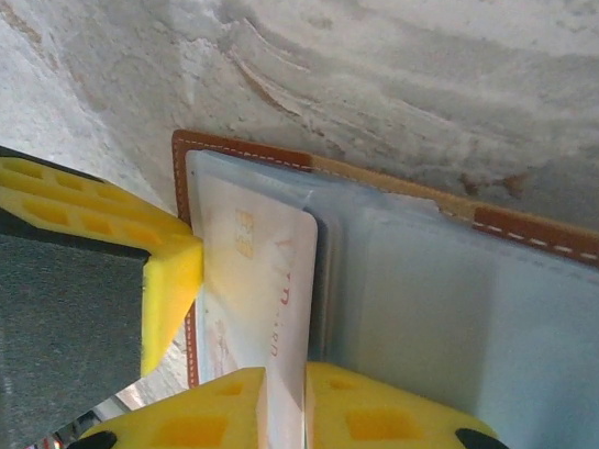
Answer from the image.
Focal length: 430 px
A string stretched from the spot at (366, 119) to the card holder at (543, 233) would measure 1.6 in.
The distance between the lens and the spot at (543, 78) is 2.8 in.
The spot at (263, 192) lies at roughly 4.1 in from the camera.
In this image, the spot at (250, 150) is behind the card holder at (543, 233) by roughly 1.6 in.
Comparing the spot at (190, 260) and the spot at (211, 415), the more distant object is the spot at (190, 260).
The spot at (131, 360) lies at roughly 4.2 in from the camera.
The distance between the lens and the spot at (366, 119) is 3.7 in.
